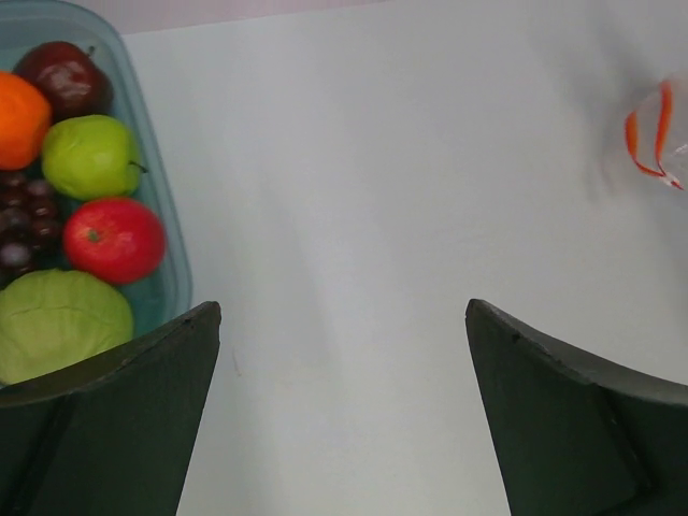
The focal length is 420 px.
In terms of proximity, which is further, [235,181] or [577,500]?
[235,181]

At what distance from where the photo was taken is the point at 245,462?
36.1 centimetres

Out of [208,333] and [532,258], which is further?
[532,258]

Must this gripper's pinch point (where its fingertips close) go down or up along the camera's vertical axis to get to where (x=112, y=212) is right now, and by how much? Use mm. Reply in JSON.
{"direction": "up", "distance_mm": 52}

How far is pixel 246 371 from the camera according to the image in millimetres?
383

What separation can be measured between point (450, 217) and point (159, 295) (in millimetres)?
304

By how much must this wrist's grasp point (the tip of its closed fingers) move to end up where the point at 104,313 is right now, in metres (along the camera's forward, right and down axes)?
(0.167, -0.180, 0.026)

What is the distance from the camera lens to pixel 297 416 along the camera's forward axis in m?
0.38

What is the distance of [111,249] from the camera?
13.11 inches

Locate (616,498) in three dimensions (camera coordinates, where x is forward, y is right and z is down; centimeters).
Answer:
(7.0, 4.6, 4.1)

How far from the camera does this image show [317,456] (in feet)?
1.21

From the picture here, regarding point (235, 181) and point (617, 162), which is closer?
point (235, 181)

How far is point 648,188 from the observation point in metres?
0.49

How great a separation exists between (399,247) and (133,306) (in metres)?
0.26

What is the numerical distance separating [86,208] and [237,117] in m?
0.19

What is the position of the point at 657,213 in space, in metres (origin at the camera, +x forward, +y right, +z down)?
(0.487, 0.369, -0.049)

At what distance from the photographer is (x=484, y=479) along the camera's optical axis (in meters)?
0.38

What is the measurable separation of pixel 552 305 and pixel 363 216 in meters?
0.22

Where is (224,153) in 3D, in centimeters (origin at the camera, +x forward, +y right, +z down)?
(44.0, -12.6, -10.7)

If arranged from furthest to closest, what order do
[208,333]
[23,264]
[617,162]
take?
[617,162] > [23,264] > [208,333]

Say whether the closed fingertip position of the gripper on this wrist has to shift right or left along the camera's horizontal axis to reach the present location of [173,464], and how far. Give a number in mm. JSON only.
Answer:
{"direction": "left", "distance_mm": 43}

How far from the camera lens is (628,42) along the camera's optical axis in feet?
1.83

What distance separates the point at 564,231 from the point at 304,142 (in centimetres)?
30.5

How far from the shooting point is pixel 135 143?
1.254ft

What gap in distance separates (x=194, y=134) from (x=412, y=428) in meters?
0.37

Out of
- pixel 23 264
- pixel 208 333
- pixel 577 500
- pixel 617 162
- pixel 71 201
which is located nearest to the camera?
pixel 577 500

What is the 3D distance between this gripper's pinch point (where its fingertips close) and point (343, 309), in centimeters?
26.2
